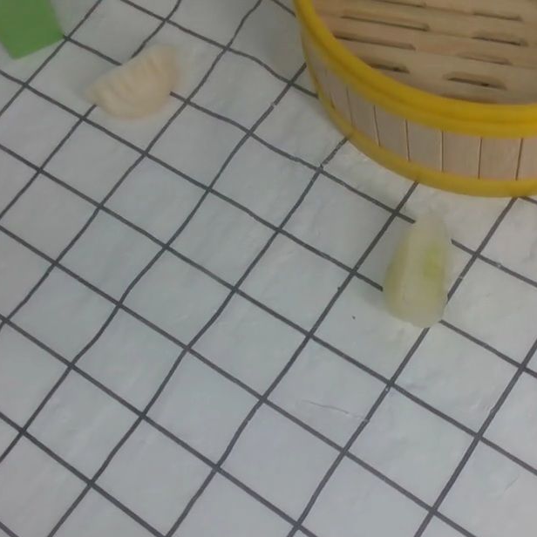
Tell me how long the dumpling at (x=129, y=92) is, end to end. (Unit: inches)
~2.0 inches
